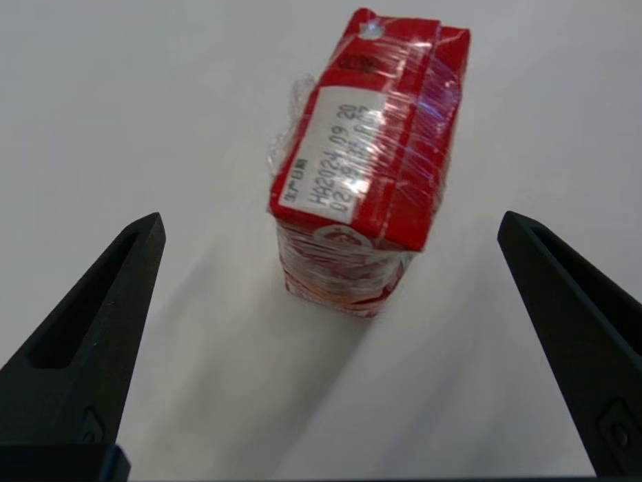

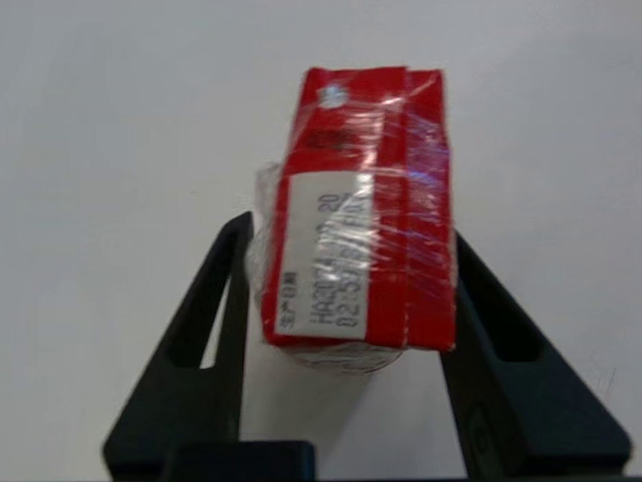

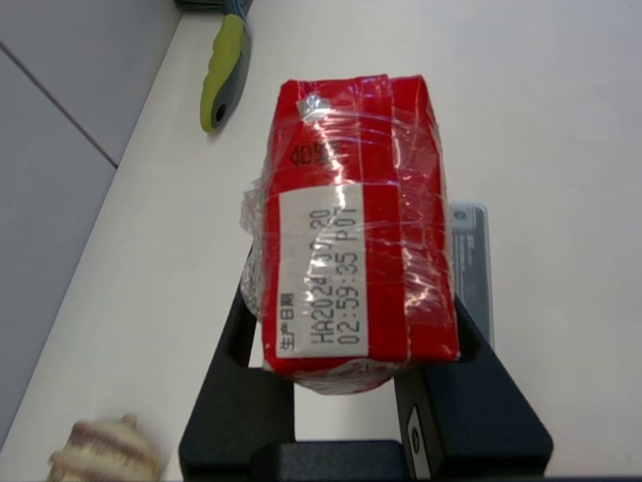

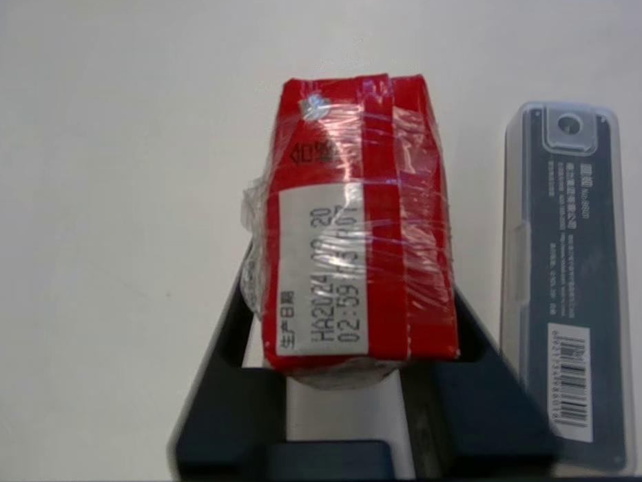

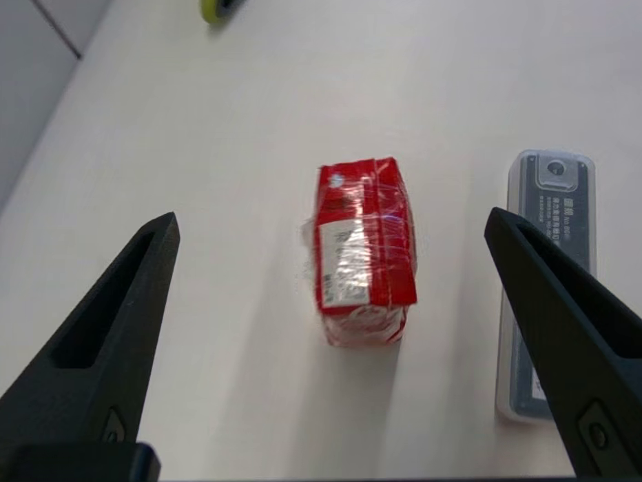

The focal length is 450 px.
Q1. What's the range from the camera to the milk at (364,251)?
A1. 0.130 m

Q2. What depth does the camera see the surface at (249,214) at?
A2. 0.236 m

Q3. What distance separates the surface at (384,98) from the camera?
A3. 0.252 m

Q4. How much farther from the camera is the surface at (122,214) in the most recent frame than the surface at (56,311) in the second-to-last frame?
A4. 0.075 m

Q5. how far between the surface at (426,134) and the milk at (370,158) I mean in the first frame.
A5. 0.013 m

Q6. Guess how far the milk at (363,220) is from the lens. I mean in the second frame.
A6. 0.081 m

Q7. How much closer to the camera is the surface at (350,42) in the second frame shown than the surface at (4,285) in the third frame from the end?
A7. 0.105 m

